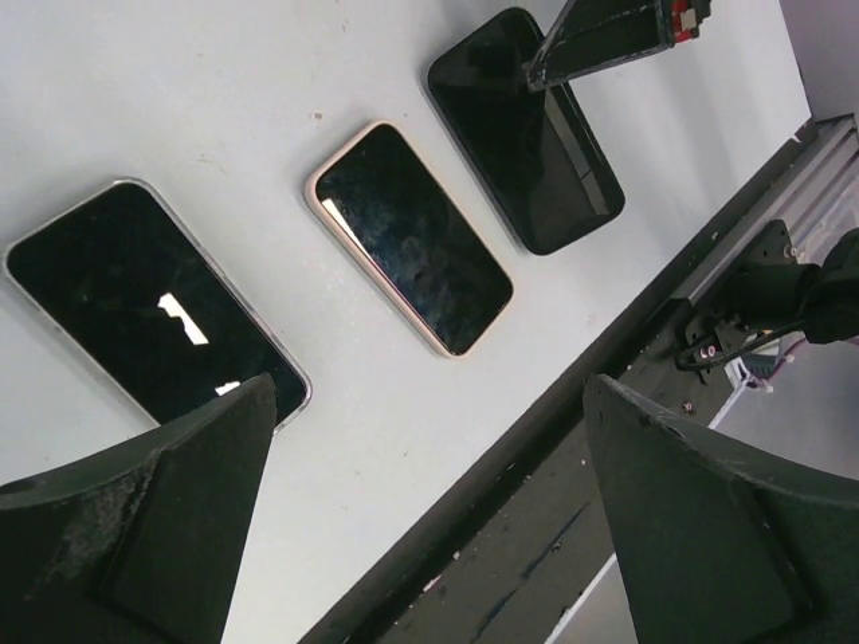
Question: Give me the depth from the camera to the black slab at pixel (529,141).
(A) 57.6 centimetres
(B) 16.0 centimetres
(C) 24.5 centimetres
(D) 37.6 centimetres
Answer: D

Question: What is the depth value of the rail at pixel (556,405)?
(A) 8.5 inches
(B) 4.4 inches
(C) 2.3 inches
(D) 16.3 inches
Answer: D

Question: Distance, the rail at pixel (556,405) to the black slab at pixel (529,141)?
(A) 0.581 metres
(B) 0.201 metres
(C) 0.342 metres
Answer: B

